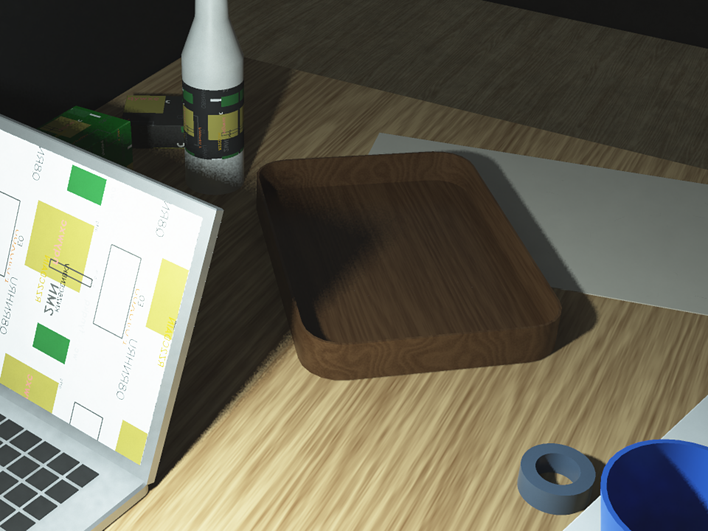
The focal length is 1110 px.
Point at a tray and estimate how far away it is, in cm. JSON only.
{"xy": [400, 266], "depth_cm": 102.0}
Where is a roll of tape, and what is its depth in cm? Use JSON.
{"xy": [550, 492], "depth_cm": 76.6}
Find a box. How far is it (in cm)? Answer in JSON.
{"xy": [155, 121], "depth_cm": 118.8}
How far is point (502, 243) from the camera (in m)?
1.050
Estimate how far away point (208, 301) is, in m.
0.966
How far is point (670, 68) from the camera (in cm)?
389.5
